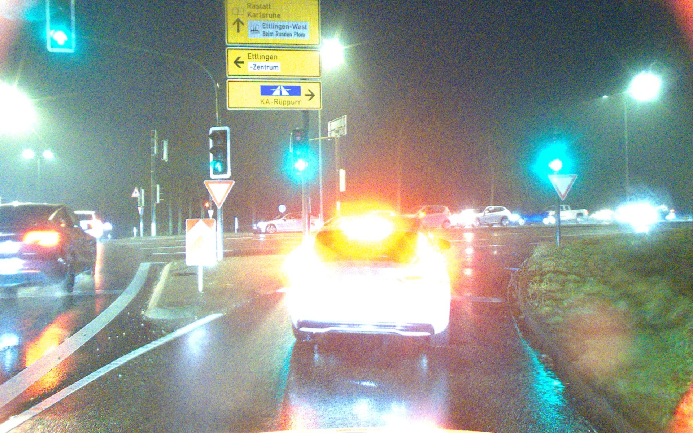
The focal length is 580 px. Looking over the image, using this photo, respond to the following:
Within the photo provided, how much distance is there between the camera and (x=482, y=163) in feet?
185

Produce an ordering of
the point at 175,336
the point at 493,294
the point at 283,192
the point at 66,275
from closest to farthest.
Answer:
the point at 175,336 → the point at 66,275 → the point at 493,294 → the point at 283,192

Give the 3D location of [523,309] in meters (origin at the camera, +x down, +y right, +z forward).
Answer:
(1.44, 2.69, 9.13)

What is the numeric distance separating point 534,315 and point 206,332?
14.7 feet

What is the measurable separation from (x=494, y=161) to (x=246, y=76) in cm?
4553

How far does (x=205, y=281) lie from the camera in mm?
11625

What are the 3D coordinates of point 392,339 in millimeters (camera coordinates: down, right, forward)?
(1217, 406, 5865)

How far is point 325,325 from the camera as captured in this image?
6000 mm

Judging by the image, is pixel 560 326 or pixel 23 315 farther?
pixel 23 315

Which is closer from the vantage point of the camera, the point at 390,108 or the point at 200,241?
the point at 200,241

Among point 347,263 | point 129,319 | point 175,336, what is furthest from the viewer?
point 129,319

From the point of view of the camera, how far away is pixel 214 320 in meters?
8.22

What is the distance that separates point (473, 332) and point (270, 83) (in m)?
9.83

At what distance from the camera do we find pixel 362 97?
51.2 feet

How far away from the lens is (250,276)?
1222 centimetres

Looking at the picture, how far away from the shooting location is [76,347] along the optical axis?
6.53 m

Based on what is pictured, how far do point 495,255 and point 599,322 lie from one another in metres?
11.3

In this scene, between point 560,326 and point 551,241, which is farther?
point 551,241

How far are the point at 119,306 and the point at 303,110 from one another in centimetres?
772

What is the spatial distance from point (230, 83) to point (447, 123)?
5373cm

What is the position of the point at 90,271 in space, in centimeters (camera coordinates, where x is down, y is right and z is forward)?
(121, -571, 1268)

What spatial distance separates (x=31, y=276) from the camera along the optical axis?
939 cm

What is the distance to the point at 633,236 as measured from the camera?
22.0 m
